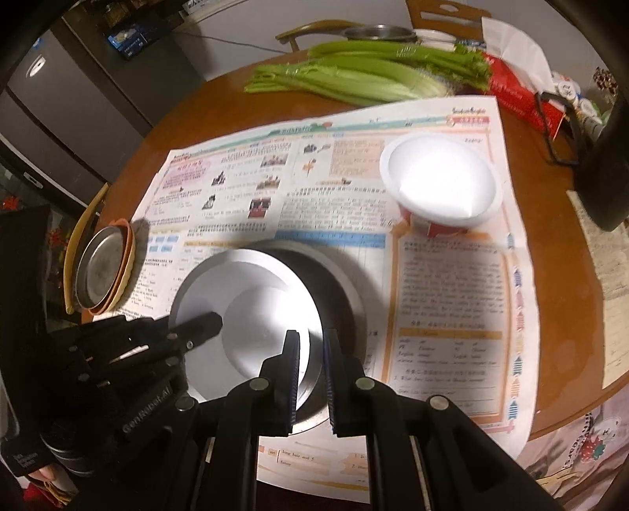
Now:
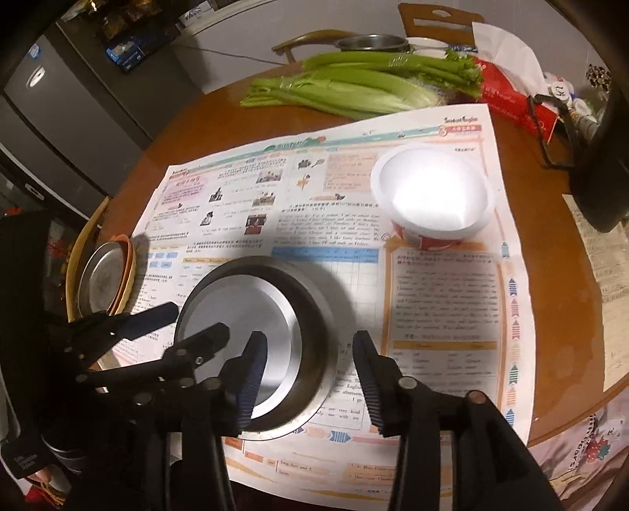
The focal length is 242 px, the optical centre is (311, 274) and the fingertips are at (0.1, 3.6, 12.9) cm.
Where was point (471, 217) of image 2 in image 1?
[479, 206]
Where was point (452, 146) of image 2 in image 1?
[459, 136]
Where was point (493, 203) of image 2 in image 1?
[500, 195]
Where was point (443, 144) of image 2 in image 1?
[451, 134]
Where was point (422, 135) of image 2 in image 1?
[429, 124]
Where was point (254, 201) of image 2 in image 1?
[259, 185]
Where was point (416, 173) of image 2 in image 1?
[425, 161]
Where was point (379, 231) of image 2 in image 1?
[386, 217]
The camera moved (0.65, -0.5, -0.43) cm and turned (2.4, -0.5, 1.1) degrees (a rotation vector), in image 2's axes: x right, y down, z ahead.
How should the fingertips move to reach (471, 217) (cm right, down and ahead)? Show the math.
Match in image 1: (479, 206)
Lens distortion: too large to triangulate
Estimated depth ≈ 18.3 cm
Right of the camera ≈ 14.8 cm
Down from the camera ≈ -5.3 cm
From the fingertips = (right, down, depth) − fingertips = (14.8, -5.3, 18.3) − (0.1, 3.6, 12.9) = (14.7, -8.9, 5.4) cm
Between the fingers? no
